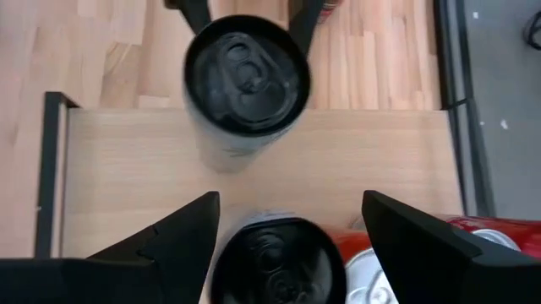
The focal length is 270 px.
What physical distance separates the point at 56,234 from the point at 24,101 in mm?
264

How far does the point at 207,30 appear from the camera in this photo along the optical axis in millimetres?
123

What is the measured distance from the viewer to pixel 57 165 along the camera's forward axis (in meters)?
0.20

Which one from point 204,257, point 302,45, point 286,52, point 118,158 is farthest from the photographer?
point 118,158

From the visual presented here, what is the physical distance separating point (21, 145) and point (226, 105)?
38.3 centimetres

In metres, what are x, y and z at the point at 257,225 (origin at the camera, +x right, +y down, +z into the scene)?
(-0.004, 0.026, 0.101)

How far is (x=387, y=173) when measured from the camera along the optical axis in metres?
0.30

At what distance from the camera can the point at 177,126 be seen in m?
0.26

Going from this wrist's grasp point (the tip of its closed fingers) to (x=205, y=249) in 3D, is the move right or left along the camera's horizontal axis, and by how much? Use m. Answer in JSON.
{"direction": "left", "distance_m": 0.031}

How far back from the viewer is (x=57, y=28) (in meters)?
0.39

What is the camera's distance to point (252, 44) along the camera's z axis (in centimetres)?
12.5

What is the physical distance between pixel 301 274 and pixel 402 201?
23.6cm

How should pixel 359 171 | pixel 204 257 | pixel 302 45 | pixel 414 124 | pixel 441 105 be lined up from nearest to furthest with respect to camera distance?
1. pixel 204 257
2. pixel 302 45
3. pixel 359 171
4. pixel 414 124
5. pixel 441 105

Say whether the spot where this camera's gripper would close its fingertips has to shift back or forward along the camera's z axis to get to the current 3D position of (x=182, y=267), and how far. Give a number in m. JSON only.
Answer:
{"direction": "back", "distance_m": 0.037}

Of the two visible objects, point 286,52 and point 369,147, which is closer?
point 286,52

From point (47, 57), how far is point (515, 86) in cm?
228.8

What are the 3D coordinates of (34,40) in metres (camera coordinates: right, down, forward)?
(-0.325, -0.158, 0.377)

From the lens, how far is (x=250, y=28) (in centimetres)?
13.2

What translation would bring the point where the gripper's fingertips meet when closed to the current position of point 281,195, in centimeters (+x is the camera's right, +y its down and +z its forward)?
(0.3, 2.2, 15.8)

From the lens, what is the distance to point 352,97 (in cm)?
46.9

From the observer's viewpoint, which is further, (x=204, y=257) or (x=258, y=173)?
(x=258, y=173)

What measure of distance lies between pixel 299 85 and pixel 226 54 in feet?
0.12

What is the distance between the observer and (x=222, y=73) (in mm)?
118

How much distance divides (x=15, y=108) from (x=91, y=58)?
11.5 centimetres

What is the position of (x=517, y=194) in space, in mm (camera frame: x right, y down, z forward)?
(1434, 233, 1559)

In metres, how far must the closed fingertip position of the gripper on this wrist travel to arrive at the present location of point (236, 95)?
0.05
